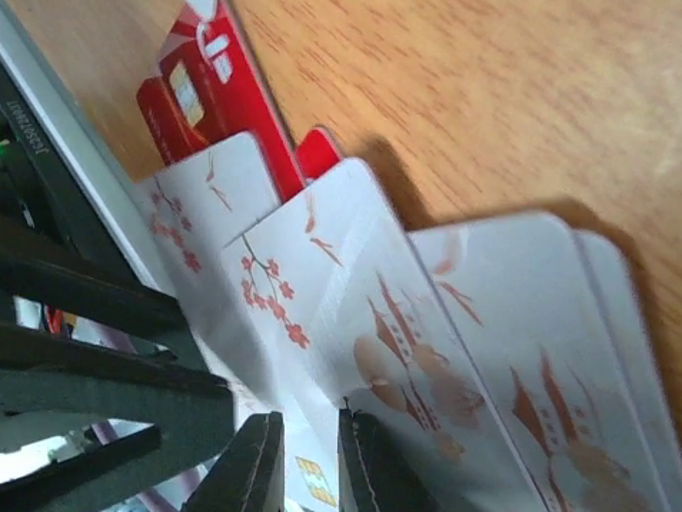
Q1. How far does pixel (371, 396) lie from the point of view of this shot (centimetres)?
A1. 9.0

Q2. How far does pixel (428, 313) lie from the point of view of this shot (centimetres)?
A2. 7.1

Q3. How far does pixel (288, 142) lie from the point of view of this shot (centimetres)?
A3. 8.5

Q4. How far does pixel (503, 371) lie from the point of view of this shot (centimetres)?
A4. 6.6

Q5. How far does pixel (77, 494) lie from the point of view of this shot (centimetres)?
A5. 10.9

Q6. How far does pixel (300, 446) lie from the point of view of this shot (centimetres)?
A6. 12.3

